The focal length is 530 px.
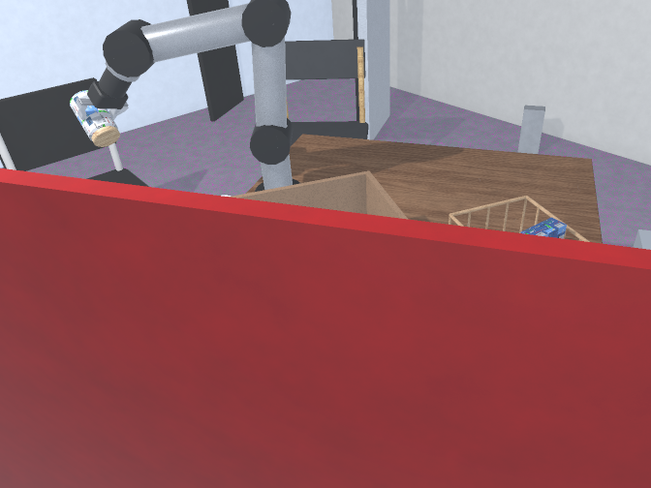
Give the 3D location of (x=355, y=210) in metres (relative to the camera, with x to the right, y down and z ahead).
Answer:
(0.074, -0.082, 1.313)

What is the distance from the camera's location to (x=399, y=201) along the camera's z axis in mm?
1484

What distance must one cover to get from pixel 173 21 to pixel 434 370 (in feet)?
3.730

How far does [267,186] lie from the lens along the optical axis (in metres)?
1.485

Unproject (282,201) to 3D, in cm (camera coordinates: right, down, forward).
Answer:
(-9.9, -9.8, 124.5)

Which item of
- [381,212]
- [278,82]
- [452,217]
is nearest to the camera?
[452,217]

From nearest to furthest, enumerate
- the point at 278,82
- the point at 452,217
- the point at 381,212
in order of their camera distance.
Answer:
the point at 452,217 → the point at 381,212 → the point at 278,82

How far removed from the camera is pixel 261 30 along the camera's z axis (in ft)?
4.036

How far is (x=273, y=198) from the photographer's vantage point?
1235mm

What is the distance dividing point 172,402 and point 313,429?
14.7 cm

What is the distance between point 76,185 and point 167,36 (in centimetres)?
94.6

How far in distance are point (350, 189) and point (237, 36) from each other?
440mm

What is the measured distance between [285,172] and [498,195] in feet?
1.964

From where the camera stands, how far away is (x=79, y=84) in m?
2.112

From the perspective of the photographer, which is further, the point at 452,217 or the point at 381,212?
the point at 381,212

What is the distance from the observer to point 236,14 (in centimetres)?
123.2

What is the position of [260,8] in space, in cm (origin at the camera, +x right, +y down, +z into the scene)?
(-14.6, -52.9, 120.3)

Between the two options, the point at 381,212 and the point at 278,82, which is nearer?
the point at 381,212

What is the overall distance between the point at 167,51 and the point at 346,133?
1356mm

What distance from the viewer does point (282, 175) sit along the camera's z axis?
1.463 m

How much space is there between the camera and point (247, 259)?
0.381 metres

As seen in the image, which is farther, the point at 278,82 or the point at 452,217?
the point at 278,82

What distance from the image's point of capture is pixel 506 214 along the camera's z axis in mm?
1187
